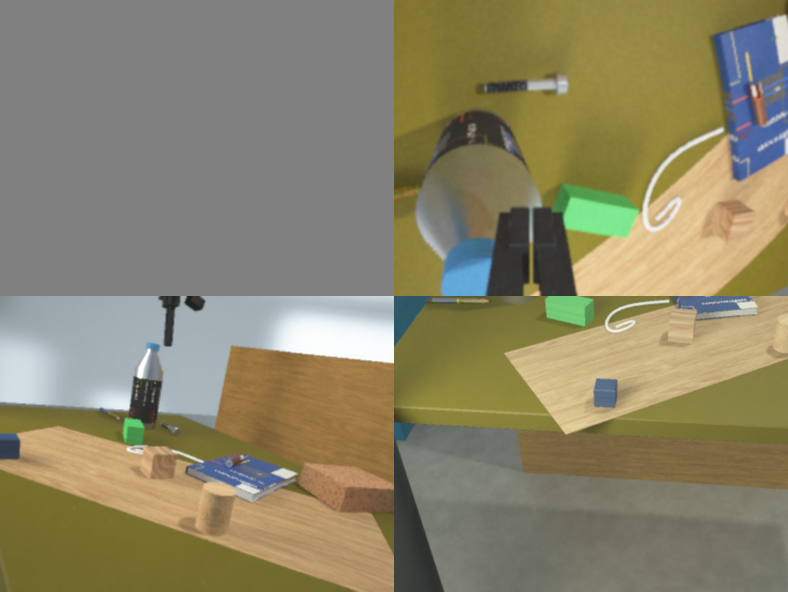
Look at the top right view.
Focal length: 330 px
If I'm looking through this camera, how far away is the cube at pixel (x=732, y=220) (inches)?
14.3in.
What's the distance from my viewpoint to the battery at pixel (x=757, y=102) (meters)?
0.340m.
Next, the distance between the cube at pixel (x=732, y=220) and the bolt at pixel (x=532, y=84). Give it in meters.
0.271m.
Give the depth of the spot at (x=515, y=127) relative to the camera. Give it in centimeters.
28.8cm.
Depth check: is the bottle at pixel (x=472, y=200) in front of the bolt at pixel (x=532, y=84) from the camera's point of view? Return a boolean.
True
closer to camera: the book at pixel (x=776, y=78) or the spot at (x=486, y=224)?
The spot at (x=486, y=224).
